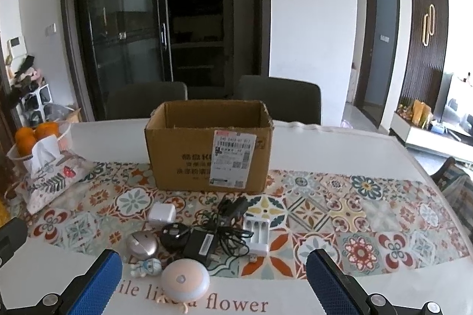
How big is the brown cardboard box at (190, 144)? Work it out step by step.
True span: about 23.2 cm
Edges: (146, 143), (270, 147)
Apparent span = sqrt((270 - 146)^2 + (147 - 143)^2) = 124 px
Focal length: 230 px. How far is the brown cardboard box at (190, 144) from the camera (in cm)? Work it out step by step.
Distance = focal length * true span / apparent span = 230 * 23.2 / 124 = 43.0 cm
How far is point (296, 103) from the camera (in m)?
0.884
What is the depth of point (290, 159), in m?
0.590
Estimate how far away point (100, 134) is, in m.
0.761
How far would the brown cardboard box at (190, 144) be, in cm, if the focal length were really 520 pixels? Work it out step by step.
Distance = focal length * true span / apparent span = 520 * 23.2 / 124 = 97.3 cm
